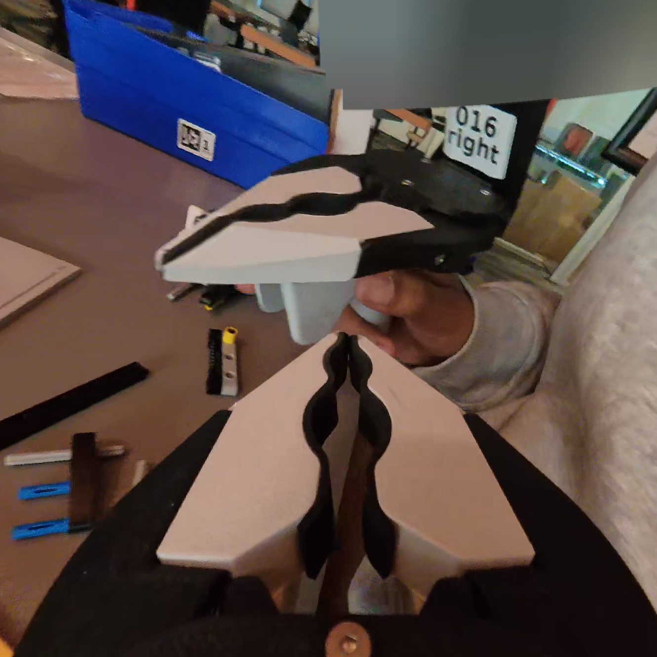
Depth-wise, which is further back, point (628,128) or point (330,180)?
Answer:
point (628,128)
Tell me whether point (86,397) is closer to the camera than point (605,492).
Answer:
no
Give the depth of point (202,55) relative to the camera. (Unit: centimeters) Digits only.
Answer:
49.0
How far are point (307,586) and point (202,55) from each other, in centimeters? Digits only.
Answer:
53.8
